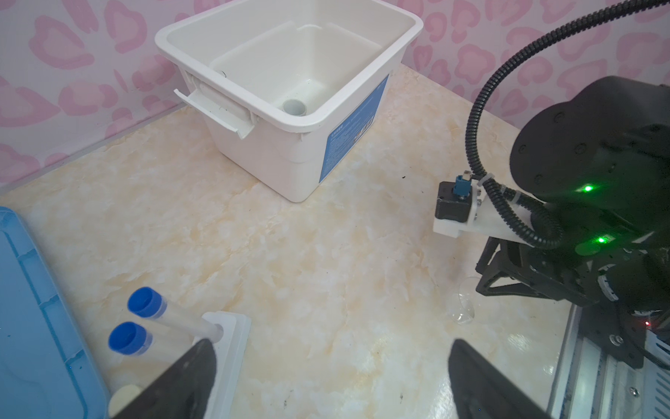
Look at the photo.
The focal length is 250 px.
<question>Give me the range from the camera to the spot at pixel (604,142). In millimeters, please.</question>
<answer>Approx. 146 mm</answer>
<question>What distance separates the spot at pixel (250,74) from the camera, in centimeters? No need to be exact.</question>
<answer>Approx. 43 cm</answer>
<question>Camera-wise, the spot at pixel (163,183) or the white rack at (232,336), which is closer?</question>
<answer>The white rack at (232,336)</answer>
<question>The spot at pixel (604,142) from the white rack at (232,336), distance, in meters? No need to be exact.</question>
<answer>Approx. 0.32 m</answer>
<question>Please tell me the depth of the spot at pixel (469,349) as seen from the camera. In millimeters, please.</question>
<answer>Approx. 83 mm</answer>
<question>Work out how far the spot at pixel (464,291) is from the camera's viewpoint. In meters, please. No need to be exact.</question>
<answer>Approx. 0.36 m</answer>
